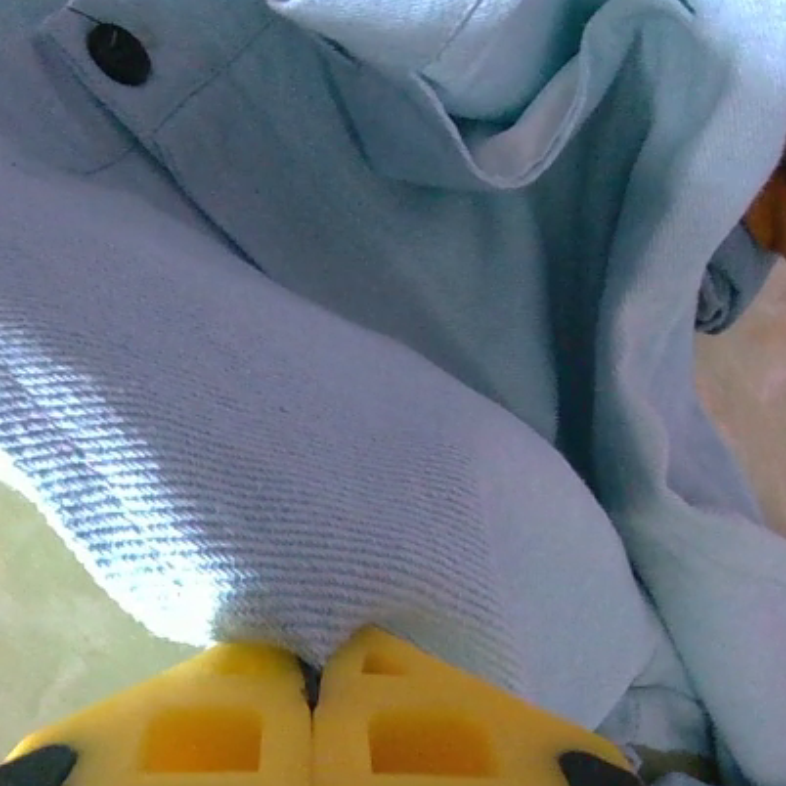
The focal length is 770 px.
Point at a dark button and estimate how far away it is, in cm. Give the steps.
Location: (118, 51)
Endpoints: (93, 28), (145, 81)
Apparent size = sqrt((145 - 93)^2 + (81 - 28)^2) = 74 px
Physical size ≈ 1.9 cm
Depth = focal length * physical size / apparent size = 770 * 1.9 / 74 = 19.8 cm
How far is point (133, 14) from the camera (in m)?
0.209
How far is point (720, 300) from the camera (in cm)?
32.4
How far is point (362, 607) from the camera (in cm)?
9.1
